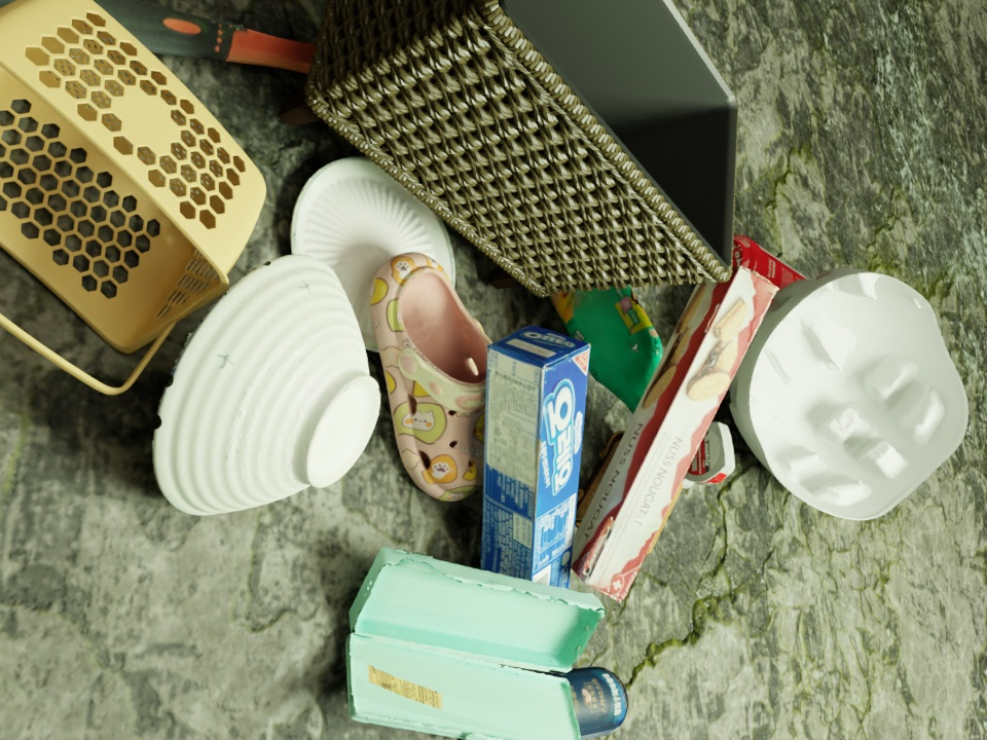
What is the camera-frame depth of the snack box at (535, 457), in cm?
70.7
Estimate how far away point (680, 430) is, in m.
0.730
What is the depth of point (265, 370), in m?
0.542
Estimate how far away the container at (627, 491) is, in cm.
85.7
